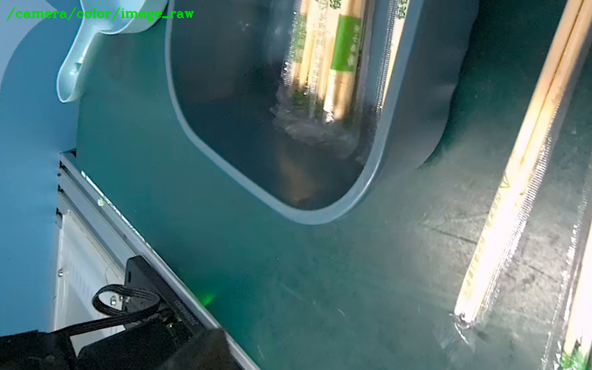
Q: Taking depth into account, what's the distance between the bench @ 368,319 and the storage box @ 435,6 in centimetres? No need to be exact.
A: around 18 centimeters
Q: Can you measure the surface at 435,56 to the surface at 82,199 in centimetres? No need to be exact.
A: around 52 centimeters
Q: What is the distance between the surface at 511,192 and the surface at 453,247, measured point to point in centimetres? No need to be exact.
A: around 4 centimeters
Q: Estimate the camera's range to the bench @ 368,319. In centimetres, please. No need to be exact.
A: around 26 centimeters
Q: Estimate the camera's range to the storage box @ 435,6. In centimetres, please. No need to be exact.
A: around 14 centimeters
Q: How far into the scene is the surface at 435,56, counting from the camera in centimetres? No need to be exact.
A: around 16 centimeters
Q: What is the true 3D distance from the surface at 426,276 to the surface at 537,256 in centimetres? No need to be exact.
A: around 6 centimeters
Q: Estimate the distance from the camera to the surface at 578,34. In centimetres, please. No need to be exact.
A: around 14 centimeters
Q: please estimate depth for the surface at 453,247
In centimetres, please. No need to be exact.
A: around 21 centimeters
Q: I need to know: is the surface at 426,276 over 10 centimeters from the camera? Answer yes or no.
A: yes
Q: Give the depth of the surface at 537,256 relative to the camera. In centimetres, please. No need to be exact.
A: around 17 centimeters
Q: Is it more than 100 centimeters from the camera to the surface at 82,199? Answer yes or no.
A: no
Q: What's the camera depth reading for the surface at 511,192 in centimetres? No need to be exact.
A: around 18 centimeters
